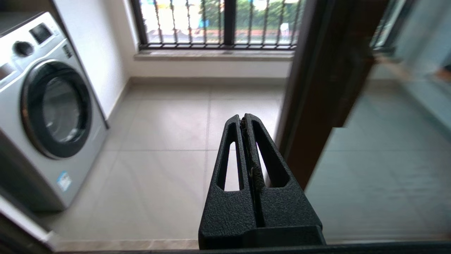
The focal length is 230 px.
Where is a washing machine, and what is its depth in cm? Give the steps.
Location: (52, 122)
Edges: (53, 18), (53, 210)
Size in the image = 210 - 18 = 192 px
Physical size ~ 100.6 cm
Depth = focal length * physical size / size in the image = 230 * 100.6 / 192 = 120.5 cm
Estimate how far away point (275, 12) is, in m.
1.866
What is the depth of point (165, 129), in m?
1.727
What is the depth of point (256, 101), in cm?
188.7
